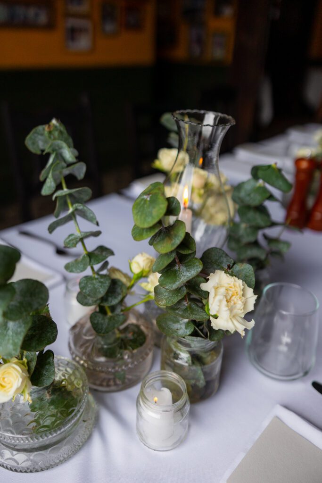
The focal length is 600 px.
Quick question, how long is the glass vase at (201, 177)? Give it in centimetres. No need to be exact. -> 21cm
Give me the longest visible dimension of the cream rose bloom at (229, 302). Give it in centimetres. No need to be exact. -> 8cm
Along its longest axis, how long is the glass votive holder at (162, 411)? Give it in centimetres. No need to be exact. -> 9cm
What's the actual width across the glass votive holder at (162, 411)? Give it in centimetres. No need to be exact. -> 6cm
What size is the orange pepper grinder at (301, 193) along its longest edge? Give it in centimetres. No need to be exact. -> 14cm
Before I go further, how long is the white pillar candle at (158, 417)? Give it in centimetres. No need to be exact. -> 7cm
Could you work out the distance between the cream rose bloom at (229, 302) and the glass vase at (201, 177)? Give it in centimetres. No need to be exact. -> 30cm
